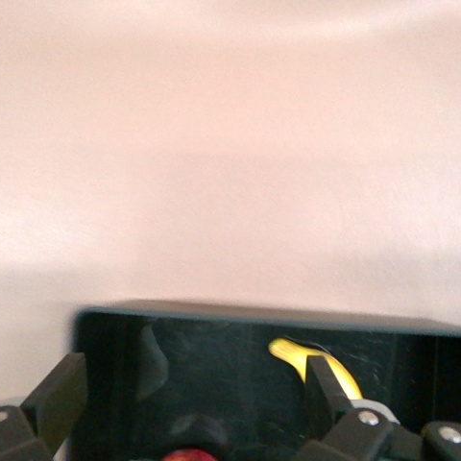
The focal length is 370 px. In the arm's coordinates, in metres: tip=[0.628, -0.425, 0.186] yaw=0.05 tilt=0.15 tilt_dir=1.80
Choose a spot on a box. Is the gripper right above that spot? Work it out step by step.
Box: pixel (246, 313)
Where the gripper would land: (214, 312)
Gap right in the image ≈ 0.030 m
Gap up in the image ≈ -0.001 m
Image right, in the arm's axes = (cos(yaw), sin(yaw)) = (cos(0.05), sin(0.05)) = (0.999, 0.050)
Image up, in the arm's axes = (-sin(yaw), cos(yaw)) = (-0.050, 0.999)
Move = gap right · image right + gap up · image up = 0.030 · (0.999, 0.050) + (-0.001) · (-0.050, 0.999) = (0.030, 0.001) m
Goal = tip + move = (0.628, -0.425) + (0.030, 0.001) = (0.658, -0.424) m
Distance to move = √(0.030² + 0.001²) = 0.030 m
Lined up (within 0.02 m)? 0.030 ≥ 0.02, so no
